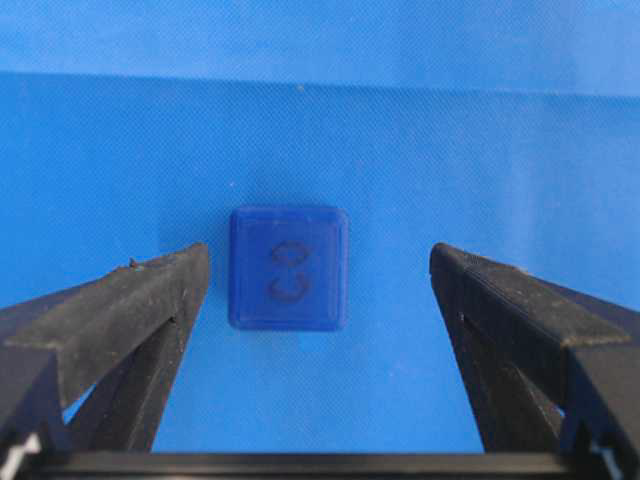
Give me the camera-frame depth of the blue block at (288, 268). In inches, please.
7.9

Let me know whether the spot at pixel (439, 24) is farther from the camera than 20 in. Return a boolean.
False

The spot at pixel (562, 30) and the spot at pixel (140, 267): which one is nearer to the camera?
spot at pixel (140, 267)

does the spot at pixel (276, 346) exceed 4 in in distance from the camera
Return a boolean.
True

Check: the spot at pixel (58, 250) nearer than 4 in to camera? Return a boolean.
False

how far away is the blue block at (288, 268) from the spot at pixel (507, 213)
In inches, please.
3.8

